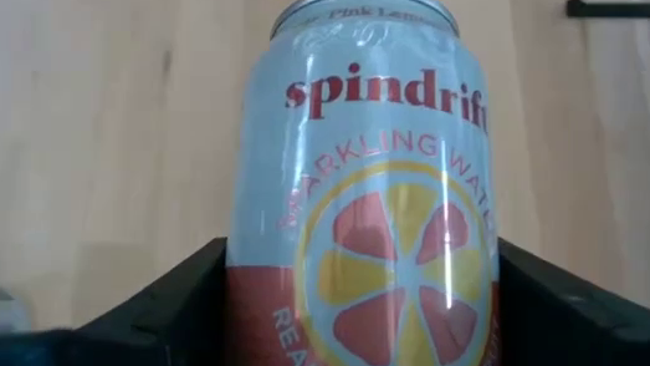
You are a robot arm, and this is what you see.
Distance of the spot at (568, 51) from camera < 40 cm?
Yep
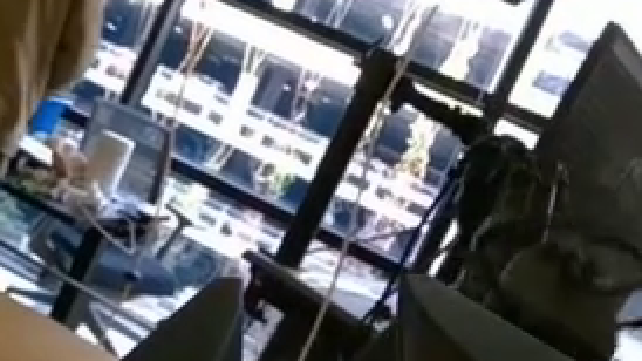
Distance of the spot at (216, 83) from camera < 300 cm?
Nope
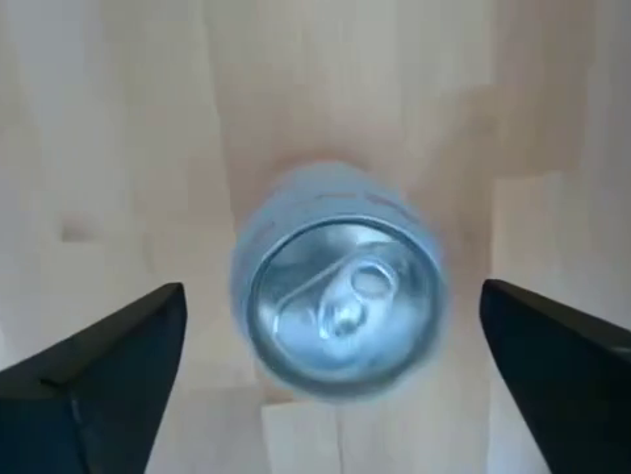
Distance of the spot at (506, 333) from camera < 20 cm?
Yep
